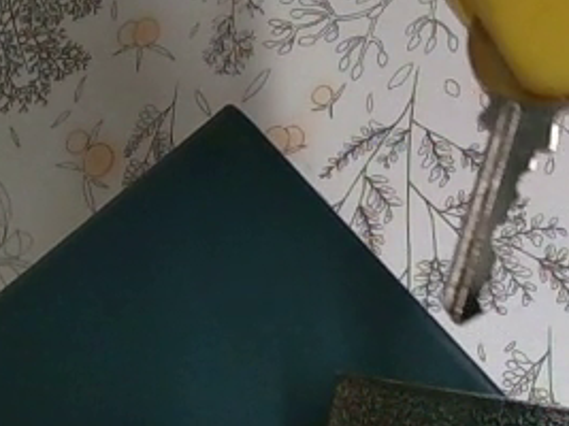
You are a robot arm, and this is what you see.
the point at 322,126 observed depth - 263 mm
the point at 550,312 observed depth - 222 mm
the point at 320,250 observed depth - 117 mm
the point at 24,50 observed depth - 309 mm
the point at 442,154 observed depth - 247 mm
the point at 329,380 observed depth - 110 mm
